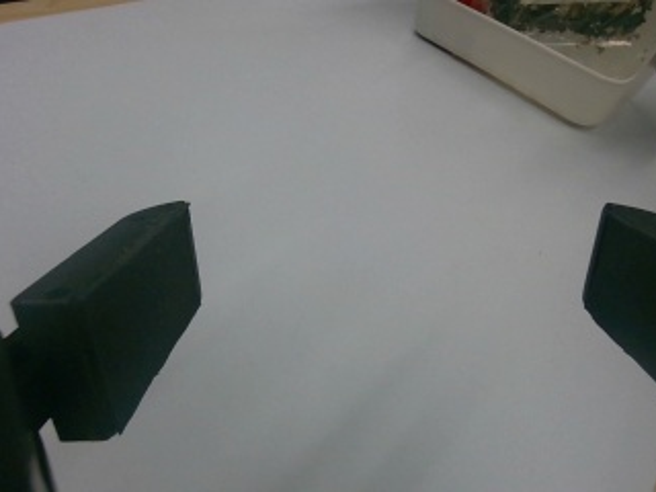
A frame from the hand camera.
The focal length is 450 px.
<question>Checking: how far is the spot at pixel (128, 378) from my camera right now?</question>
<answer>approx. 7.1cm</answer>
<question>Checking: how far is the spot at pixel (648, 72) from my camera right now?</question>
<answer>approx. 36.0cm</answer>
<question>Checking: how far is the spot at pixel (171, 56) from my camera right now?</question>
<answer>approx. 36.1cm</answer>
<question>Checking: how far is the spot at pixel (181, 64) from my camera right now?</question>
<answer>approx. 35.6cm</answer>
<question>Checking: how far is the spot at pixel (542, 456) from my camera right now?</question>
<answer>approx. 18.8cm</answer>
<question>Checking: how far is the spot at pixel (488, 89) from my camera right now?</question>
<answer>approx. 40.3cm</answer>
